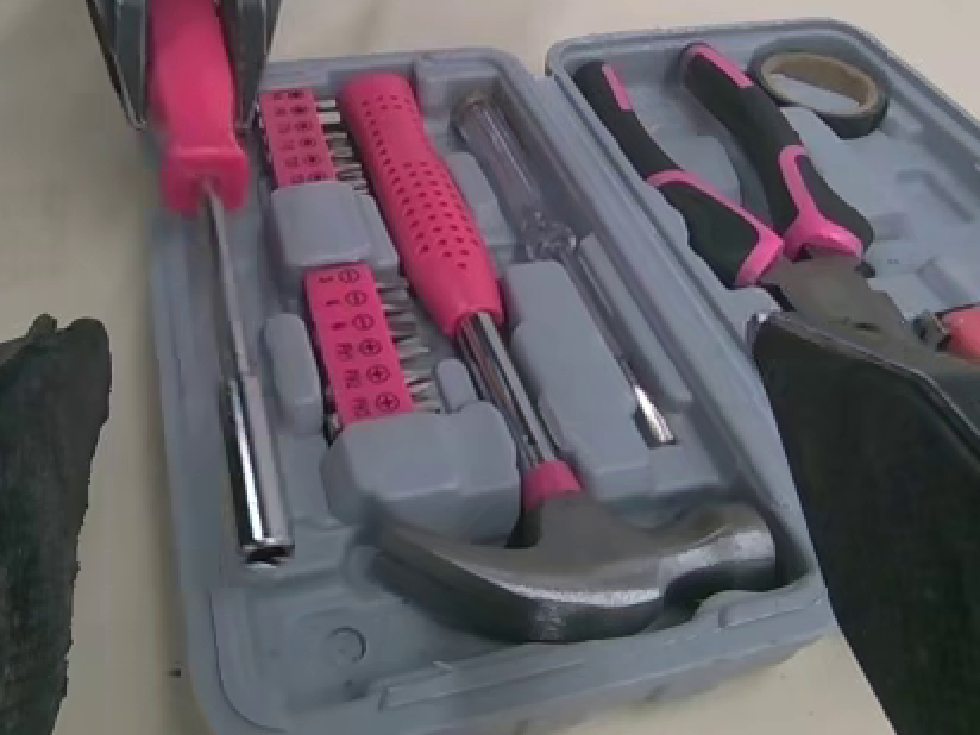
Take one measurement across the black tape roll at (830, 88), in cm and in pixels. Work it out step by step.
Physical span ≈ 4.4 cm
Endpoints: (761, 54), (884, 115)
Span in the image = √((884 − 761)² + (115 − 54)²) = 137 px
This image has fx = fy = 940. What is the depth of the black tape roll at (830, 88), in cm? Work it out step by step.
Distance from the camera = focal length × physical span ÷ span in the image = 940 × 4.4 ÷ 137 = 30.2 cm
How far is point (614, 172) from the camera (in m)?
0.263
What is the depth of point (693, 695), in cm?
17.1
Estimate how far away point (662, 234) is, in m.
0.247
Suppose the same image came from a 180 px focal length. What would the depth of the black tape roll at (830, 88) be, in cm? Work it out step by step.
Distance from the camera = focal length × physical span ÷ span in the image = 180 × 4.4 ÷ 137 = 5.8 cm
